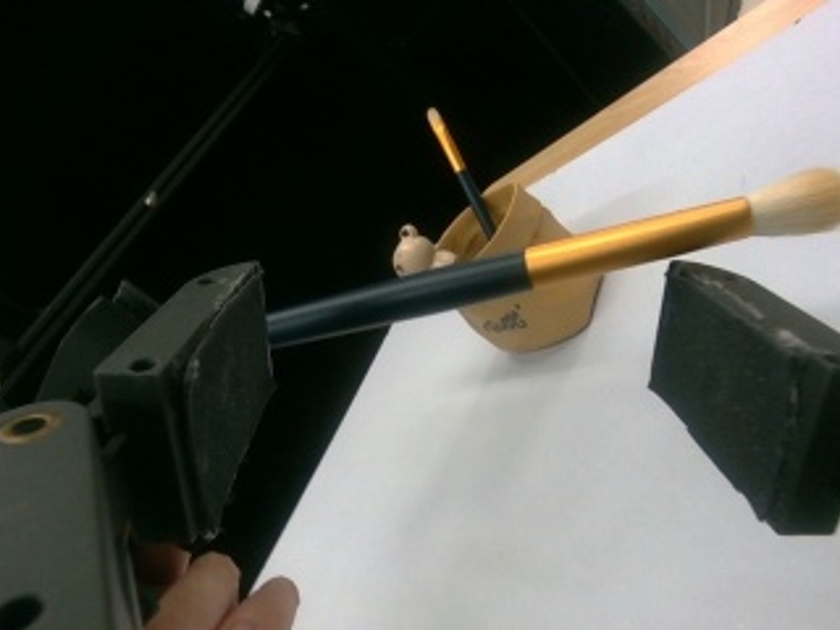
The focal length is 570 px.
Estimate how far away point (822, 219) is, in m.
0.091
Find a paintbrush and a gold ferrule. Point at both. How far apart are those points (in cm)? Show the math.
Paintbrush: at (804, 203), depth ≈ 9.1 cm
Gold ferrule: at (641, 242), depth ≈ 8.9 cm
Gap in the image plane ≈ 2.8 cm
Depth gap = 9.1 - 8.9 = 0.2 cm
Total distance = √(gap in the image plane² + depth gap²) = √(2.8² + 0.2²) = 2.8 cm
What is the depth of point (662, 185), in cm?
33.8
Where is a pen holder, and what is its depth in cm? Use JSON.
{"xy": [528, 321], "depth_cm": 31.5}
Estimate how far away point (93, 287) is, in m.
1.026
